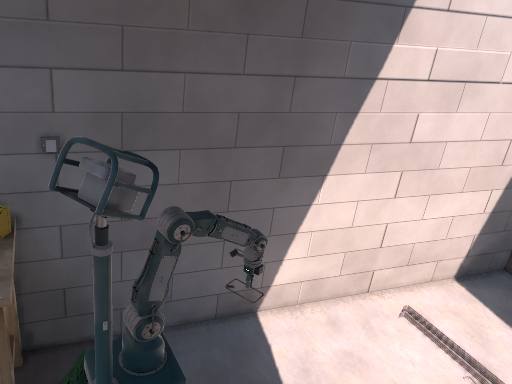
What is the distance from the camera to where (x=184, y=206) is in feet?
8.833

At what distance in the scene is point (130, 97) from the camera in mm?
2305

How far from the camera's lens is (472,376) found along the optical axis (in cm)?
300.1

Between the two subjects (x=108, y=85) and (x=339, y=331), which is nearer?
(x=108, y=85)

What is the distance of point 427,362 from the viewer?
306.0 cm

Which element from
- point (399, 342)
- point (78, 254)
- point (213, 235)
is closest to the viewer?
point (213, 235)

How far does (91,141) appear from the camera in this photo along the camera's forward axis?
3.924 feet

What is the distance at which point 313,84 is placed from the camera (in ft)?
8.677

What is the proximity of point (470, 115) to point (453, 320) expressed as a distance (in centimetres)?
144.5

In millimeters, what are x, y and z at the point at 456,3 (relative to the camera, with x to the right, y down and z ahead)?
(1134, -1066, 2752)

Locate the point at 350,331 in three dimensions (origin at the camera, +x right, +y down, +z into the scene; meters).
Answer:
(0.627, 0.925, 3.228)

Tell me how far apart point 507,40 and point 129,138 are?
2.369 m

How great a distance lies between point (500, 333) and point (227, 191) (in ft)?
7.277

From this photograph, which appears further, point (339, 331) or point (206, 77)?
point (339, 331)

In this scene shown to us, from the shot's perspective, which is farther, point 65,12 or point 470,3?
point 470,3

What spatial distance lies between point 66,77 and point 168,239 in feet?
3.560

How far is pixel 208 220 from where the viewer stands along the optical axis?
1.576 meters

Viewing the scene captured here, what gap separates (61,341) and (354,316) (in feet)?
6.199

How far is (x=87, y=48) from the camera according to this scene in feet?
7.007

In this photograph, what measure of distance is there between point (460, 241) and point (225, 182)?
209.3 cm

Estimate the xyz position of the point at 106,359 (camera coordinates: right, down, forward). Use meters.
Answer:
(-0.462, 0.518, 1.505)

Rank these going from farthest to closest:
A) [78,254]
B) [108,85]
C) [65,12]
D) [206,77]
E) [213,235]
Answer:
1. [78,254]
2. [206,77]
3. [108,85]
4. [65,12]
5. [213,235]

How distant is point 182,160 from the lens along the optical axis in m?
2.559
